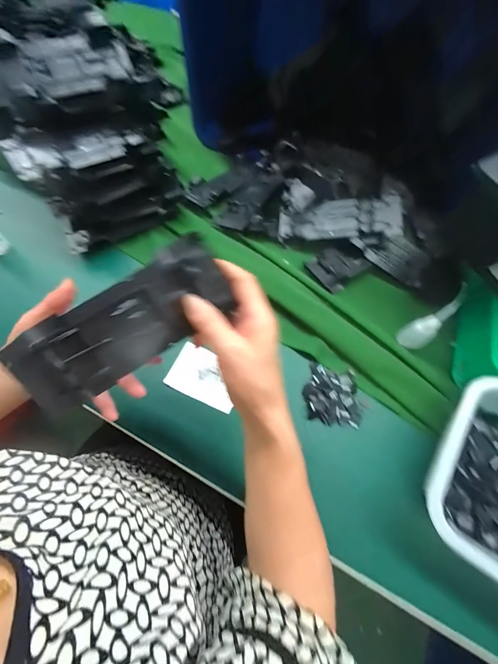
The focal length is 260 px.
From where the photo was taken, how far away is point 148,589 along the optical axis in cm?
17.9

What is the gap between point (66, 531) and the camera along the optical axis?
0.20 metres

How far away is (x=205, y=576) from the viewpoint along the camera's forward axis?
27.9 centimetres

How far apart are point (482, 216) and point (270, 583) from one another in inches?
20.58

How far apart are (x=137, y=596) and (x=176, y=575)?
33 mm

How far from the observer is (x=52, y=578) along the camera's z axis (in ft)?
0.53

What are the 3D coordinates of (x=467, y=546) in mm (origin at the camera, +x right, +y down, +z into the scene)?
(204, 200, 239)

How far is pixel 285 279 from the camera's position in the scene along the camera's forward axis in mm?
410

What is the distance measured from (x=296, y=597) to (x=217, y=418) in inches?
7.37

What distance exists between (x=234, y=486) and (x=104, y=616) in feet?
0.56

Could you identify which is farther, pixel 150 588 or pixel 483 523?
pixel 483 523

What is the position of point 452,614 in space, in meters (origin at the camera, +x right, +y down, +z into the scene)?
(0.212, 0.294, 0.267)

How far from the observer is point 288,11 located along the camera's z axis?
17.73 inches

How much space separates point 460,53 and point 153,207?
56.6 cm

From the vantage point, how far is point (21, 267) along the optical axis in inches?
18.77

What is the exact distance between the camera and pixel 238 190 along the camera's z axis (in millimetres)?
524

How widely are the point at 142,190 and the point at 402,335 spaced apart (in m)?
0.48

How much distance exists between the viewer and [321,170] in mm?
520

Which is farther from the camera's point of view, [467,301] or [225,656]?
[467,301]

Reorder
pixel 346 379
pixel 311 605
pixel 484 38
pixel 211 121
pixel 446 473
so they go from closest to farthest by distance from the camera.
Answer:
pixel 311 605 → pixel 446 473 → pixel 346 379 → pixel 484 38 → pixel 211 121

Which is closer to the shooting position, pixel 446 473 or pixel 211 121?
pixel 446 473

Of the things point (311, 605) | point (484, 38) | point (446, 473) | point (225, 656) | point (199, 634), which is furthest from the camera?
point (484, 38)

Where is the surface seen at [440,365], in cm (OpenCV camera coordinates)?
(28.2, 4.9, 37.7)
